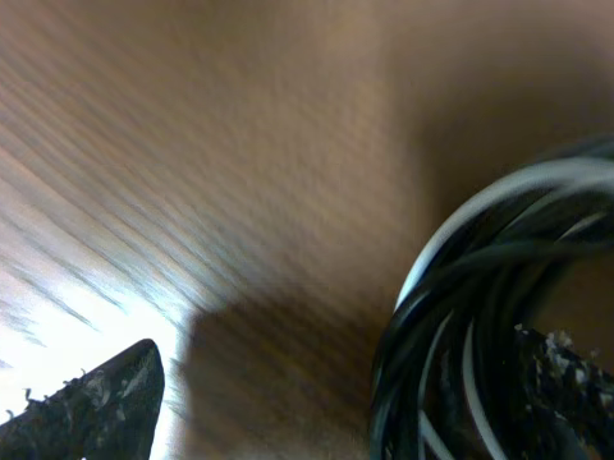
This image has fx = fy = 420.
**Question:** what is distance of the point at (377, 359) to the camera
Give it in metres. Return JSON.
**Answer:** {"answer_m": 0.107}

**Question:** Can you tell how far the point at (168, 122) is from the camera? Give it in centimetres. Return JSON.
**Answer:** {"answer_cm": 11.6}

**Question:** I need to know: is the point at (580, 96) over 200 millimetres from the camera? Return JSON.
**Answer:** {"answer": false}

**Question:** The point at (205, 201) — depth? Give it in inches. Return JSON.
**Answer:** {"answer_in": 4.5}

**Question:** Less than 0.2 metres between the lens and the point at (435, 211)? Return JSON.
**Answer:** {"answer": true}

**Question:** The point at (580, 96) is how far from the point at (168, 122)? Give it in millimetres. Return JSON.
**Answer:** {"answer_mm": 123}

